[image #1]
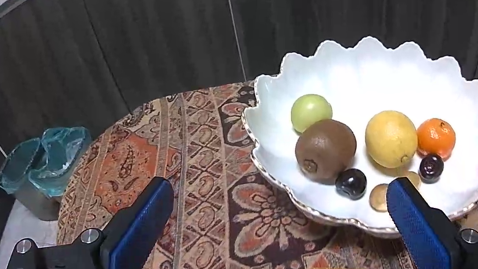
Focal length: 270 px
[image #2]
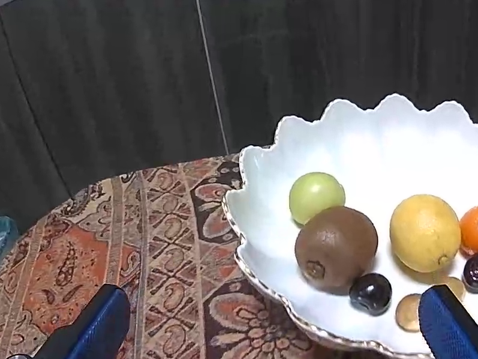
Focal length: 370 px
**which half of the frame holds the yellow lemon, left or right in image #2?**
right

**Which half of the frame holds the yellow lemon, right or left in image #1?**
right

